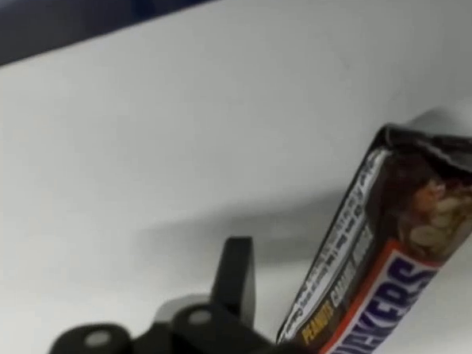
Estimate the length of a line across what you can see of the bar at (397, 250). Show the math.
Real size ≈ 3.2 cm
Edge pixels: (340, 203), (432, 278)
Size in pixels = √((432 - 340)² + (278 - 203)²) = 119 px
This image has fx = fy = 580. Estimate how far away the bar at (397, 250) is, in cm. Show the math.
Distance from the camera = focal length · real size / size in pixels = 580 · 3.2 / 119 = 15.6 cm
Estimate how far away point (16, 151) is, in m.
0.126
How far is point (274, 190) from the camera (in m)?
0.152
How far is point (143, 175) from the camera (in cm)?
13.9
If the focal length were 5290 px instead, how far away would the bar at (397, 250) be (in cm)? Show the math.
Distance from the camera = focal length · real size / size in pixels = 5290 · 3.2 / 119 = 142.3 cm
